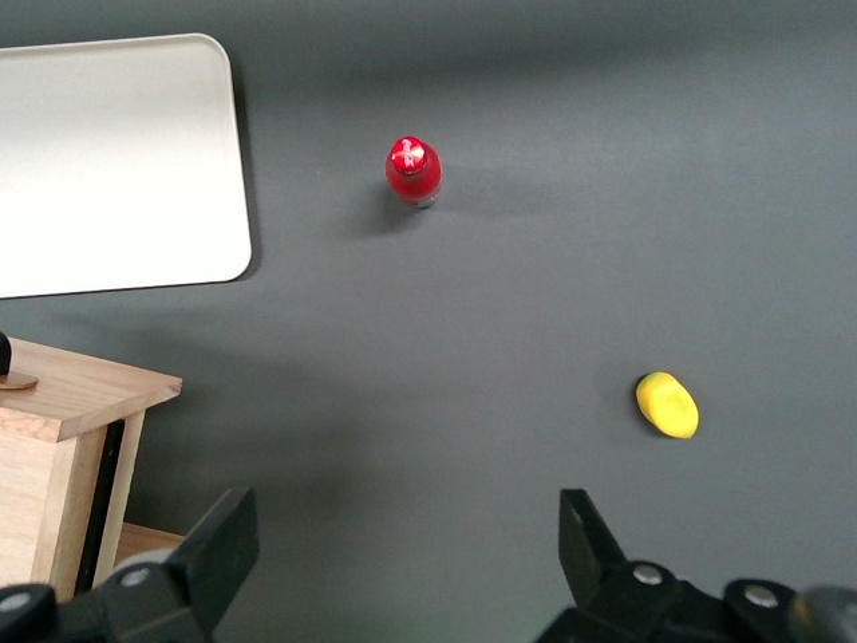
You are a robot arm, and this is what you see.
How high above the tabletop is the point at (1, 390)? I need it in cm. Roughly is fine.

Its height is 27 cm.

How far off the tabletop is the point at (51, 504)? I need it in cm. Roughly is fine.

Its height is 26 cm.

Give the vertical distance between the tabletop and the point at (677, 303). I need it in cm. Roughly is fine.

It's 0 cm up.

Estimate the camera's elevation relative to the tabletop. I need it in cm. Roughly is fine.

The camera is at 60 cm.

